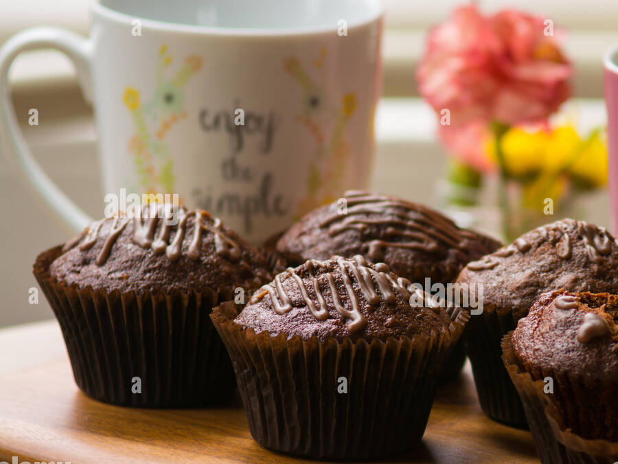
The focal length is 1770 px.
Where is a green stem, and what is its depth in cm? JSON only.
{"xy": [502, 174], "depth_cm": 74.7}
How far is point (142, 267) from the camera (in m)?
0.554
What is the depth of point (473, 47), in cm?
69.8
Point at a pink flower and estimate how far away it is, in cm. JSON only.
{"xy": [494, 69], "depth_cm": 70.1}
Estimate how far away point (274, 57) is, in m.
0.602
